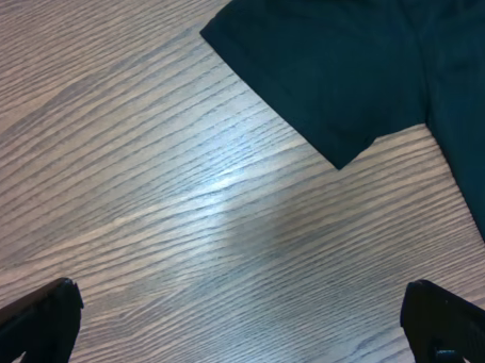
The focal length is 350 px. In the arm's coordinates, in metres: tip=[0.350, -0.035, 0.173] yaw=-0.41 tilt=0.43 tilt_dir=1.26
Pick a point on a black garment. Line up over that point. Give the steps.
Black garment: pixel (373, 56)
Going straight down, the gripper lands at: (252, 214)
Error right in the picture: about 0.094 m
Error up in the picture: about 0.124 m
Picture right, in the arm's axes = (cos(yaw), sin(yaw)) = (cos(-0.41), sin(-0.41)) = (0.917, -0.399)
Picture up, in the arm's axes = (-sin(yaw), cos(yaw)) = (0.399, 0.917)
Move = error right * picture right + error up * picture up = 0.094 * (0.917, -0.399) + 0.124 * (0.399, 0.917) = (0.136, 0.076) m
New position = tip + move = (0.350, -0.035) + (0.136, 0.076) = (0.486, 0.041) m
Length of the move = sqrt(0.136^2 + 0.076^2) = 0.156 m
Already lined up (within 0.02 m)? 0.156 >= 0.02, so no
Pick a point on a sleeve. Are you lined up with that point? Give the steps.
Sleeve: pixel (313, 39)
Going straight down, the gripper lands at: (252, 214)
Error right in the picture: about 0.048 m
Error up in the picture: about 0.138 m
Picture right, in the arm's axes = (cos(yaw), sin(yaw)) = (cos(-0.41), sin(-0.41)) = (0.917, -0.399)
Picture up, in the arm's axes = (-sin(yaw), cos(yaw)) = (0.399, 0.917)
Move = error right * picture right + error up * picture up = 0.048 * (0.917, -0.399) + 0.138 * (0.399, 0.917) = (0.099, 0.107) m
New position = tip + move = (0.350, -0.035) + (0.099, 0.107) = (0.449, 0.072) m
Length of the move = sqrt(0.099^2 + 0.107^2) = 0.146 m
Lined up (within 0.02 m)? 0.146 >= 0.02, so no
